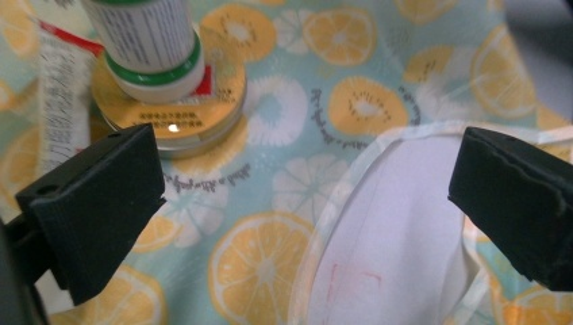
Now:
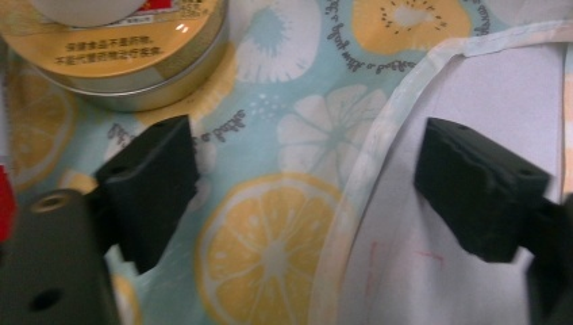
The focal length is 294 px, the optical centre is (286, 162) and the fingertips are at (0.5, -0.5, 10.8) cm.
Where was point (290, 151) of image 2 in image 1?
[280, 196]
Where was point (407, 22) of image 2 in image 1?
[365, 113]
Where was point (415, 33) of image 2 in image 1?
[370, 122]
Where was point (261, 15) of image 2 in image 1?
[266, 99]
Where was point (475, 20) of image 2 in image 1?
[410, 115]
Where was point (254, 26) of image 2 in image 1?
[261, 106]
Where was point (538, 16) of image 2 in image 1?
[450, 116]
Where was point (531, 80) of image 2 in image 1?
[446, 158]
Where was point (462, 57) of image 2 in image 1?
[400, 141]
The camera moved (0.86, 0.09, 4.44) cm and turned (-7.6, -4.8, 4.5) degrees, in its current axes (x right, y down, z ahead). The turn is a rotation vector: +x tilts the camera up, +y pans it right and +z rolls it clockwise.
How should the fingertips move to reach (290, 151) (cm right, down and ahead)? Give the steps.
In image 1: (280, 196)
Lens distortion: small
Without the rotation = (280, 196) rotated by (7.6, 4.8, -4.5) degrees = (306, 156)
Parallax in x = 306 - 290 = 16 px
Pixels from centre = 306 - 286 = 20 px
Depth = (focal length * move right - pixels from centre * move ahead) / parallax = (294 * 0.86 - 20 * 4.44) / 16 = (252.84 - 88.8) / 16 = 164.04 / 16 = 10.3 cm
Right of the camera = (x - centre x) * depth / focal length = (290 - 286) * 10.3 / 294 = 0.1 cm
Down from the camera = (y - centre y) * depth / focal length = (151 - 162) * 10.3 / 294 = -0.4 cm
Offset = (right, down, depth) - fingertips = (0.1, -0.4, 10.3) - (0.5, -0.5, 10.8) = (-0.4, 0.1, -0.5) cm
Is that point where the fingertips would close? yes
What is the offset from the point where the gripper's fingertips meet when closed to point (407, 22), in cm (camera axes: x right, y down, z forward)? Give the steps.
In image 1: (365, 113)
Lens distortion: small
Without the rotation = (365, 113) rotated by (7.6, 4.8, -4.5) degrees = (389, 62)
Parallax in y = 62 - 22 = 40 px
Pixels from centre = 62 - 162 = -100 px
Depth = (focal length * move down - pixels from centre * move ahead) / parallax = (294 * 0.09 - (-100) * 4.44) / 40 = (26.46 - (-444)) / 40 = 470.46 / 40 = 11.8 cm
Right of the camera = (x - centre x) * depth / focal length = (407 - 286) * 11.8 / 294 = 4.9 cm
Down from the camera = (y - centre y) * depth / focal length = (22 - 162) * 11.8 / 294 = -5.6 cm
Offset = (right, down, depth) - fingertips = (4.9, -5.6, 11.8) - (0.5, -0.5, 10.8) = (4.4, -5.1, 1.0) cm
Is that point where the fingertips would close? no
